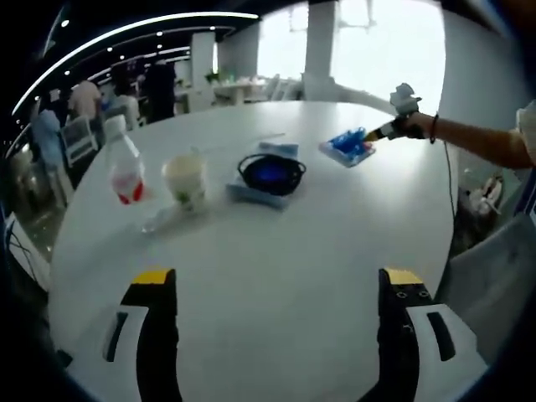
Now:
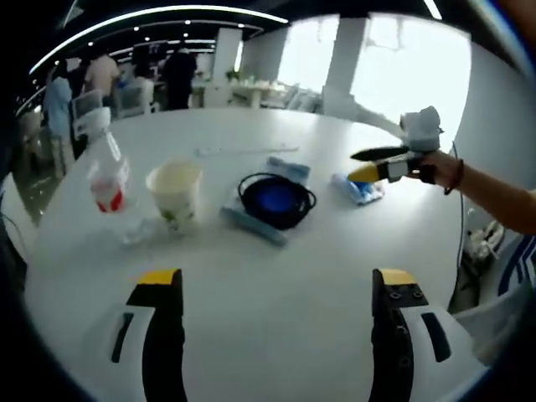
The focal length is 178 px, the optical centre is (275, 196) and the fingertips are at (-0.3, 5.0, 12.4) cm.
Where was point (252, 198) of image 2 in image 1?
[251, 174]
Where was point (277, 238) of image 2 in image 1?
[278, 203]
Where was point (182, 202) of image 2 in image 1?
[195, 182]
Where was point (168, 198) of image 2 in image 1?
[182, 181]
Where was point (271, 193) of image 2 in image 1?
[267, 168]
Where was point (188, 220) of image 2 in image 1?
[200, 199]
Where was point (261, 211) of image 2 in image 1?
[261, 184]
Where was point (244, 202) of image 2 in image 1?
[245, 179]
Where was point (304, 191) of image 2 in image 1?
[295, 163]
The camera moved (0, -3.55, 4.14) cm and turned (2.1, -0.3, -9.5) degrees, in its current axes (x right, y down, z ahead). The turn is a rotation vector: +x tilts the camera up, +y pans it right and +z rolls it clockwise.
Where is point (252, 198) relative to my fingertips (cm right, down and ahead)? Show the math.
Match in image 1: (251, 174)
Lens distortion: small
Without the rotation = (251, 174) rotated by (-2.1, 0.3, 9.5) degrees = (255, 177)
Shift in y = 177 - 198 = -21 px
Pixels from centre = 177 - 196 = -19 px
Depth = (focal length * move down - pixels from centre * move ahead) / shift = (178 * (-3.55) - (-19) * 4.14) / (-21) = (-631.9 - (-78.66)) / (-21) = -553.24 / (-21) = 26.3 cm
Right of the camera = (x - centre x) * depth / focal length = (252 - 275) * 26.3 / 178 = -3.4 cm
Down from the camera = (y - centre y) * depth / focal length = (198 - 196) * 26.3 / 178 = 0.3 cm
From the fingertips = (right, down, depth) - fingertips = (-3.4, 0.3, 26.3) - (-0.3, 5.0, 12.4) = (-3.1, -4.7, 13.9) cm
Between the fingers? no
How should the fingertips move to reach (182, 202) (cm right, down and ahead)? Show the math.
Match in image 1: (195, 182)
Lens distortion: too large to triangulate
Depth by eye: about 17.8 cm
Right of the camera: about -10.2 cm
Down from the camera: about 0.6 cm
From the fingertips = (right, down, depth) - fingertips = (-10.2, 0.6, 17.8) - (-0.3, 5.0, 12.4) = (-9.9, -4.4, 5.4) cm
Between the fingers? no
